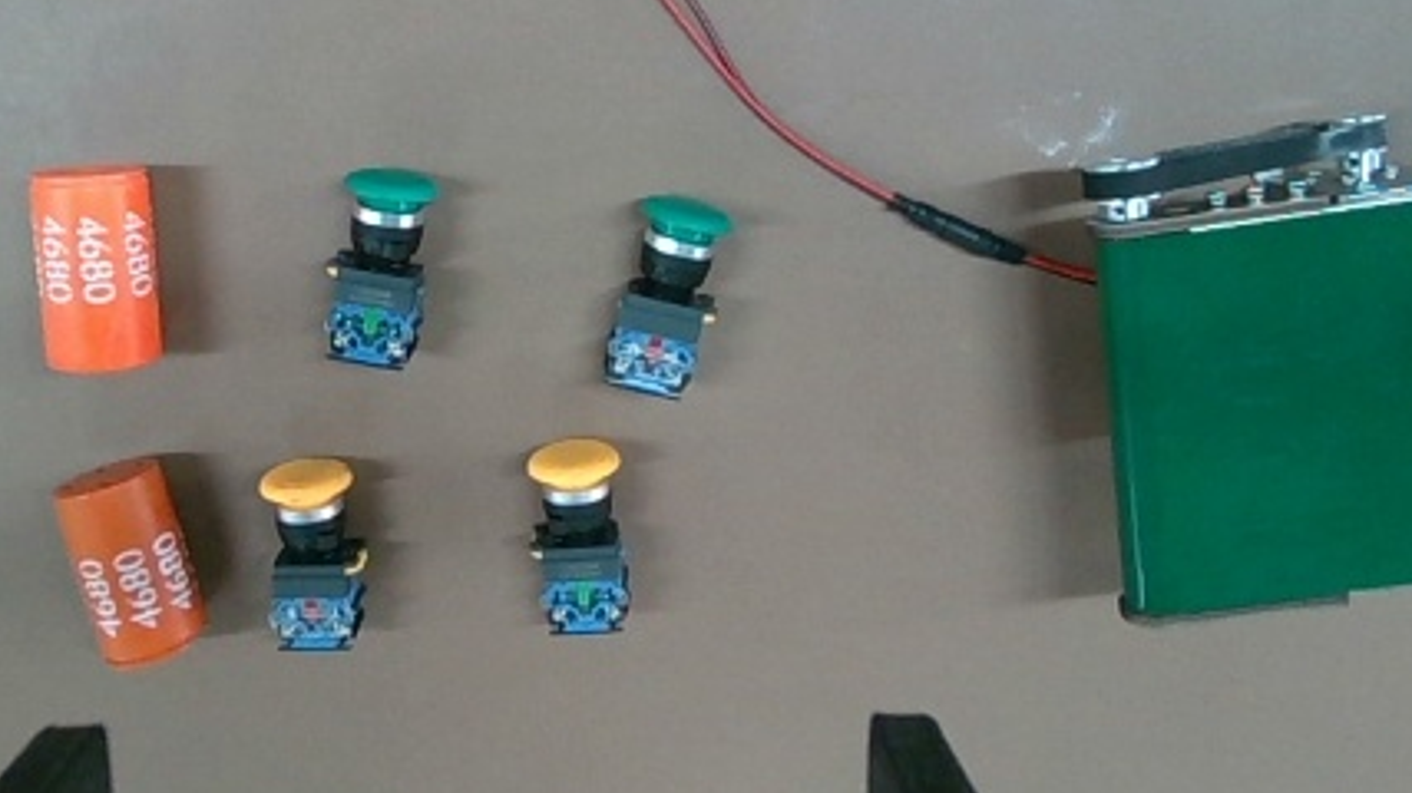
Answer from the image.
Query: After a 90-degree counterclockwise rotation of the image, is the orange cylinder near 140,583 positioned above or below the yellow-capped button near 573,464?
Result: Below
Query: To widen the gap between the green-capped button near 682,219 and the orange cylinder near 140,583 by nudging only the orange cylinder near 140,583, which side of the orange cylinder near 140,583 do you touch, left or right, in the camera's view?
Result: Right
